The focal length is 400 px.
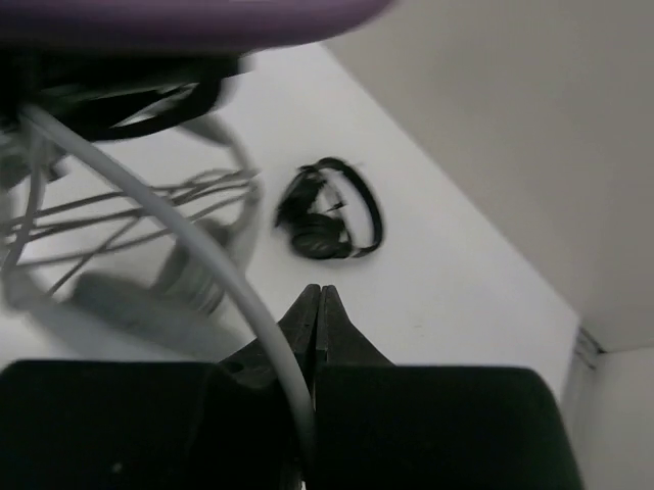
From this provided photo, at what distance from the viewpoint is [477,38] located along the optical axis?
1.887 feet

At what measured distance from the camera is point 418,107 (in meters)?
0.699

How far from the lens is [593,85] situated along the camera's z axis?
20.91 inches

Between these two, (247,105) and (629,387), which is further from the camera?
(629,387)

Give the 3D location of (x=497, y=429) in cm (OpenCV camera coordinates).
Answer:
(1.2, 1.4, 3.0)

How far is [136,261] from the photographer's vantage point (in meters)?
0.445

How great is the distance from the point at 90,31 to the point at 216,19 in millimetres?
30

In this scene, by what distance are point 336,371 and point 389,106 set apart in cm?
75.1

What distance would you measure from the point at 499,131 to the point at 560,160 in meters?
0.104

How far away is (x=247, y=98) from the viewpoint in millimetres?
601

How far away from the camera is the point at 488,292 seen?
2.269 ft

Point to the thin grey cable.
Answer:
(205,250)

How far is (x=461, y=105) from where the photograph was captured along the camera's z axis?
25.70 inches

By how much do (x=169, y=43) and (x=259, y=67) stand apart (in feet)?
1.945

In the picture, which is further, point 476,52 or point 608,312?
point 608,312

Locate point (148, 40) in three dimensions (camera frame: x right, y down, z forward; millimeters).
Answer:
(-44, -48, 94)

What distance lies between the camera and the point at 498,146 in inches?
26.02

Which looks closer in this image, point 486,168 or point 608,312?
point 486,168
